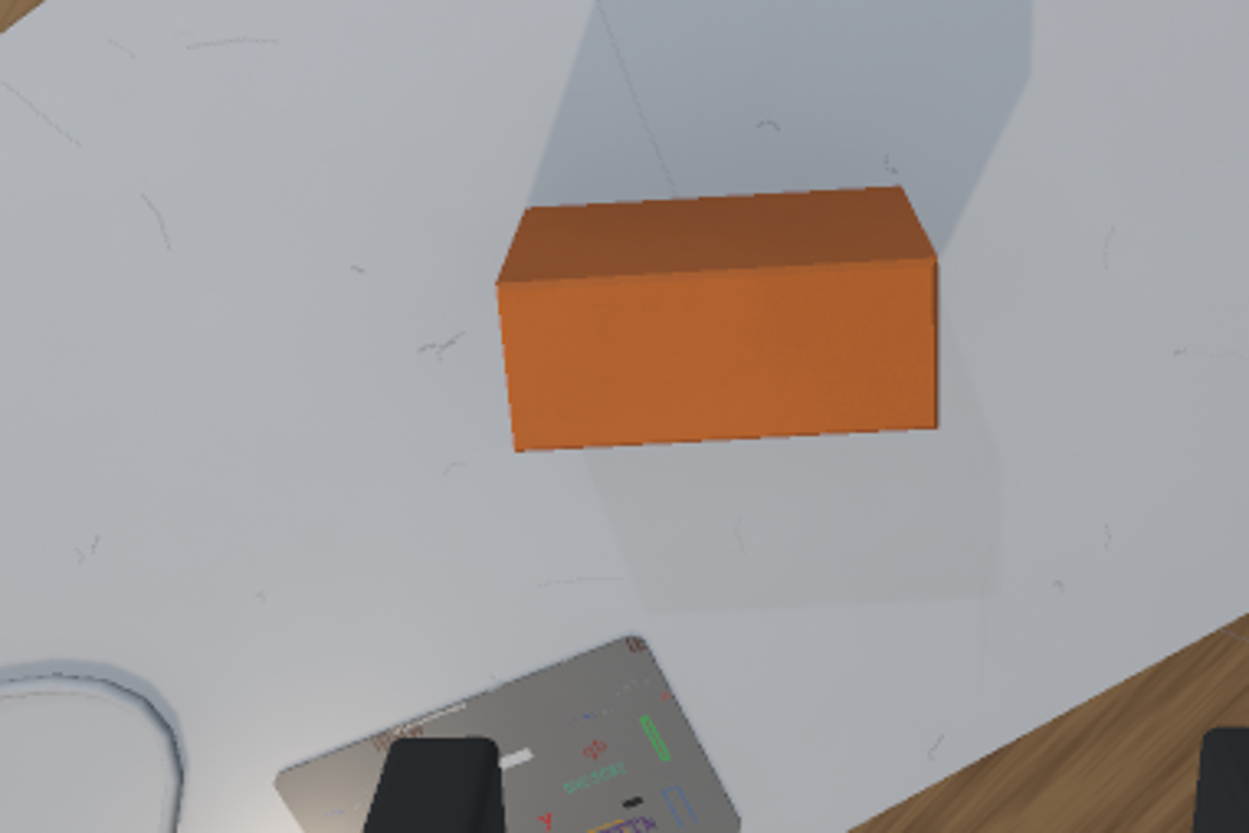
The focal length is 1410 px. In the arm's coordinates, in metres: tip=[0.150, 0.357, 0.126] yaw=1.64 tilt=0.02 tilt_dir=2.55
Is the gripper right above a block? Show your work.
Block: at (719, 319)
Where the gripper would land: (780, 361)
Offset right in the image ≈ -0.010 m
Offset up in the image ≈ 0.007 m
Image right, in the arm's axes = (cos(yaw), sin(yaw)) = (cos(1.64), sin(1.64)) = (-0.069, 0.998)
Image up, in the arm's axes = (-sin(yaw), cos(yaw)) = (-0.998, -0.069)
Move = offset right * image right + offset up * image up = -0.010 * (-0.069, 0.998) + 0.007 * (-0.998, -0.069) = (-0.006, -0.010) m
New position = tip + move = (0.150, 0.357) + (-0.006, -0.010) = (0.144, 0.347) m
Length of the move = sqrt((-0.006)^2 + (-0.010)^2) = 0.012 m
Lined up (within 0.02 m)? 0.012 < 0.02, so yes
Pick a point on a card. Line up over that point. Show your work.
Card: at (565, 775)
Where the gripper would land: (780, 361)
Offset right in the image ≈ -0.044 m
Offset up in the image ≈ -0.111 m
Image right, in the arm's axes = (cos(yaw), sin(yaw)) = (cos(1.64), sin(1.64)) = (-0.069, 0.998)
Image up, in the arm's axes = (-sin(yaw), cos(yaw)) = (-0.998, -0.069)
Move = offset right * image right + offset up * image up = -0.044 * (-0.069, 0.998) + (-0.111) * (-0.998, -0.069) = (0.114, -0.036) m
New position = tip + move = (0.150, 0.357) + (0.114, -0.036) = (0.264, 0.321) m
Length of the move = sqrt(0.114^2 + (-0.036)^2) = 0.120 m
Already lined up (within 0.02 m)? 0.120 >= 0.02, so no
